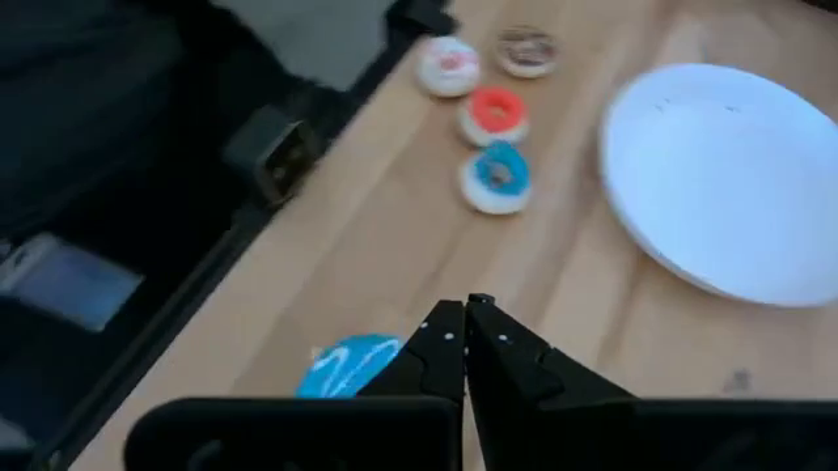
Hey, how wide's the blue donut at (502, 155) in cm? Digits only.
3.9
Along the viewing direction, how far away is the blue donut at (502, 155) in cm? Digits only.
28.9
